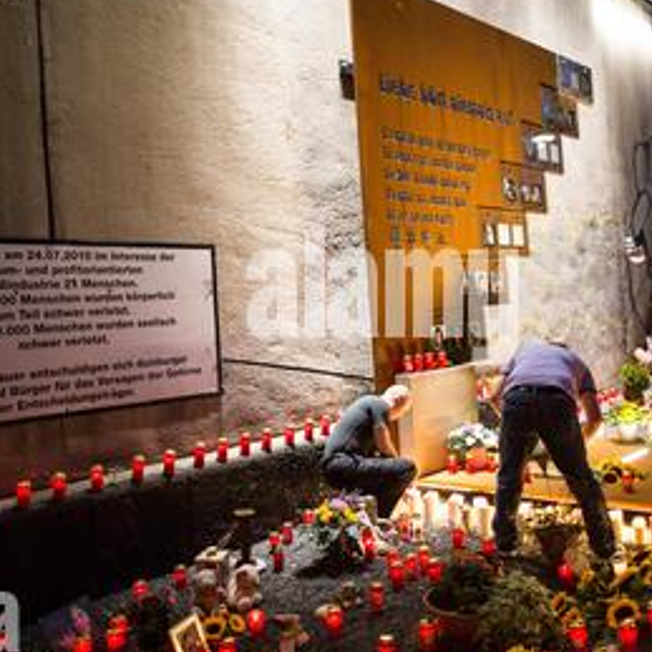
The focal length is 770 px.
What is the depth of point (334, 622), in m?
4.578
